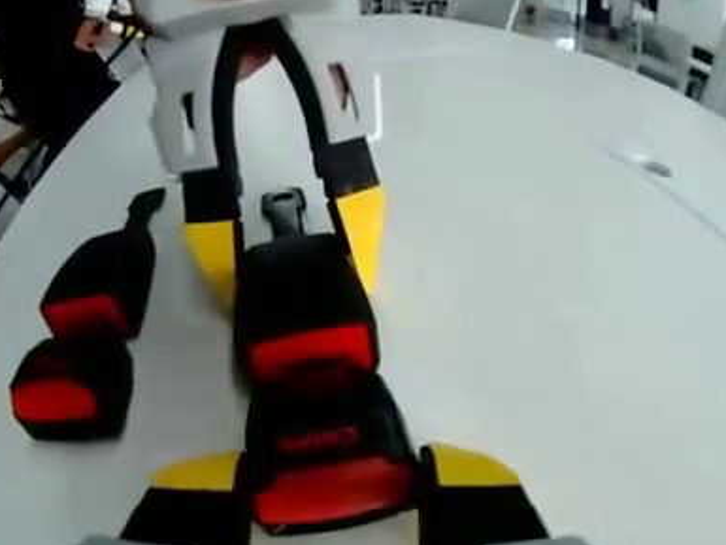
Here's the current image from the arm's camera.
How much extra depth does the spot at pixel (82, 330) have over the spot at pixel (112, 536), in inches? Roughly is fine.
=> 2
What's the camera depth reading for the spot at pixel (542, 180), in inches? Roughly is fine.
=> 11
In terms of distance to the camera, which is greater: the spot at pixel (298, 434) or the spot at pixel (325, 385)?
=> spot at pixel (325, 385)
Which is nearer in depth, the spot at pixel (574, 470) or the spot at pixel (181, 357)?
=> spot at pixel (574, 470)
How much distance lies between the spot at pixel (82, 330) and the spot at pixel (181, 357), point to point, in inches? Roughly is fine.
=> 2
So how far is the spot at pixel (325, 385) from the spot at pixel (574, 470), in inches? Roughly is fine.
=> 4
